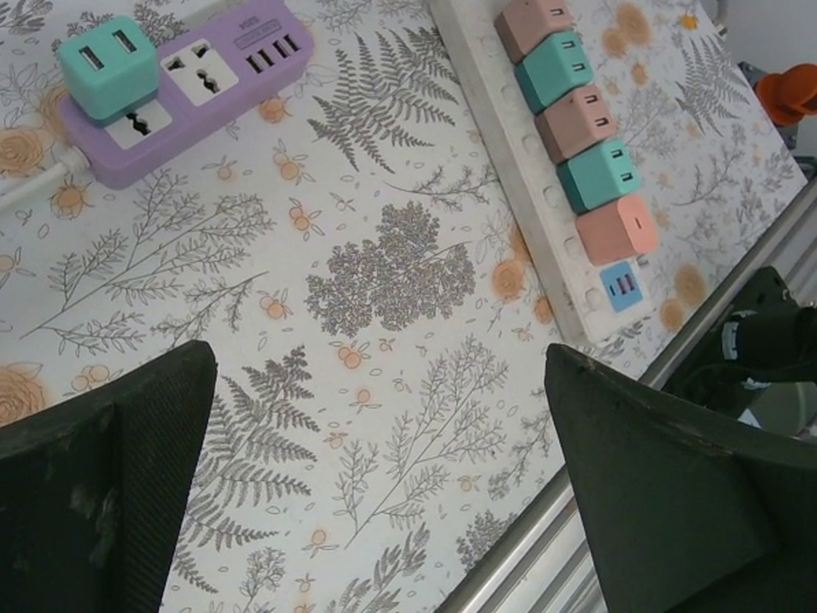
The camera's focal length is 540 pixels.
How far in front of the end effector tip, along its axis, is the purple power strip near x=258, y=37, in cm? 25.4 cm.
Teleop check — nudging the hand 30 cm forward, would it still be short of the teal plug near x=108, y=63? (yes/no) No.
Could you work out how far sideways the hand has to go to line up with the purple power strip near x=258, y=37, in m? 0.077 m left.
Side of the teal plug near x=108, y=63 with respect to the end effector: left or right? Left.
